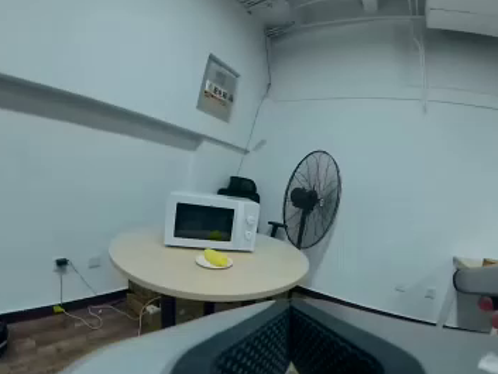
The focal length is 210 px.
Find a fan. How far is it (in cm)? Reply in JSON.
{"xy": [313, 188], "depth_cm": 170.4}
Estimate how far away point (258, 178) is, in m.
2.433
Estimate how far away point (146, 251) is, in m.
0.810
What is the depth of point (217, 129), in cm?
196.7
